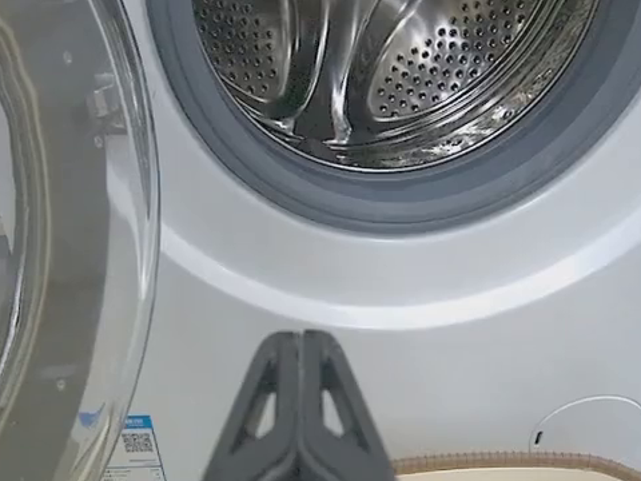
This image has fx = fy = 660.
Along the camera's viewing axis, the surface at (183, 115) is 46.5 centimeters out.
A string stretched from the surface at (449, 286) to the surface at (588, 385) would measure 17.0 centimeters.
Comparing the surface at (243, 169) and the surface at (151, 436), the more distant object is the surface at (151, 436).
